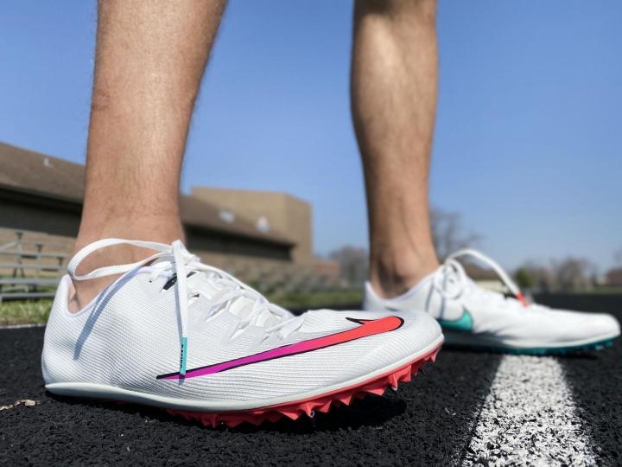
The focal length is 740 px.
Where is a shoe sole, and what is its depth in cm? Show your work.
Pixel: (257, 412)
Edge pixels: (46, 387), (433, 360)
Apparent span = √((433 − 46)² + (387 − 360)²) = 388 px
Actual span ≈ 25.0 cm
Depth = focal length × actual span / apparent span = 740 × 25.0 / 388 = 47.7 cm
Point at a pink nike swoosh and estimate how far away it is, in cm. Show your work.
Pixel: (298, 348)
Edge pixels: (158, 379), (402, 320)
Apparent span = √((402 − 158)² + (379 − 320)²) = 251 px
Actual span ≈ 16.6 cm
Depth = focal length × actual span / apparent span = 740 × 16.6 / 251 = 48.9 cm
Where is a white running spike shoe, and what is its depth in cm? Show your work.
Pixel: (218, 342)
Edge pixels: (46, 329), (429, 360)
Apparent span = √((429 − 46)² + (360 − 329)²) = 384 px
Actual span ≈ 26.5 cm
Depth = focal length × actual span / apparent span = 740 × 26.5 / 384 = 51.1 cm
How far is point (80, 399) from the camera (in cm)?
55.6
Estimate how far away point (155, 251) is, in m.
0.567
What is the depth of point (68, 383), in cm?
54.5
